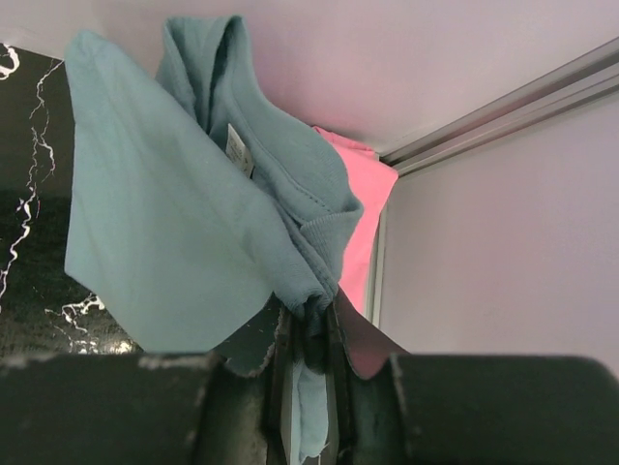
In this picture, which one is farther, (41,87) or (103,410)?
(41,87)

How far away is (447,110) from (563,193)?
0.450 feet

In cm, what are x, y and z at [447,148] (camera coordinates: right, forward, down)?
(14.4, 40.5, -9.4)

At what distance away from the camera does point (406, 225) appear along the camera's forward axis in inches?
18.83

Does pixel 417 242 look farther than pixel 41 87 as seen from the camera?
Yes

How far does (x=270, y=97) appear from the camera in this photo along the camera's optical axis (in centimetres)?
38.8

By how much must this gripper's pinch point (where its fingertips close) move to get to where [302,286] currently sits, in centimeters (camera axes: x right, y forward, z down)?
(-0.2, -3.8, -0.5)

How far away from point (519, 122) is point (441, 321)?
0.206m

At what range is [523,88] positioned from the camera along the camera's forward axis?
32.1 centimetres

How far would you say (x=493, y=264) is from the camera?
0.349 meters

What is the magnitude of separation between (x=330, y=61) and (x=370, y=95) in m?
0.062

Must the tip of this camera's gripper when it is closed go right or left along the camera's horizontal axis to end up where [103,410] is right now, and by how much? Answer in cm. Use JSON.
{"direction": "left", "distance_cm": 1.6}

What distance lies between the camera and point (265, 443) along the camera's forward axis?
65mm

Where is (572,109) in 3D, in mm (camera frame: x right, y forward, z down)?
(207, 299, -101)

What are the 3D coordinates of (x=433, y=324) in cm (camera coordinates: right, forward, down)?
(13.0, 40.7, 9.4)

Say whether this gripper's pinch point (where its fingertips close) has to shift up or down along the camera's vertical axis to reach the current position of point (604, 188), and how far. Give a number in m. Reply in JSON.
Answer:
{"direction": "up", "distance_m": 0.054}

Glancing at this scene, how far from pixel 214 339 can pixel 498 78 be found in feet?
1.000

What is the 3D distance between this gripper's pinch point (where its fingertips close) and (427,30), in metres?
0.220

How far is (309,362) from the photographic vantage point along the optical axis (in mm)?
121

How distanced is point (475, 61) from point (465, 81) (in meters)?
0.030

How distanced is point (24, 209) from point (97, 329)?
0.125 metres

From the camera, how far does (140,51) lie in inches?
13.09

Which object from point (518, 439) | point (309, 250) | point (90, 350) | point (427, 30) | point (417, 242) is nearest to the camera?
point (518, 439)

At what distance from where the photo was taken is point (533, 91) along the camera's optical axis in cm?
31.5

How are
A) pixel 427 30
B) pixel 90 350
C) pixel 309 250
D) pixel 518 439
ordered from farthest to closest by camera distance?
pixel 90 350 > pixel 427 30 > pixel 309 250 > pixel 518 439

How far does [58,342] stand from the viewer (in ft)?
1.097

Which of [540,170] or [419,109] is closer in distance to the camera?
[540,170]
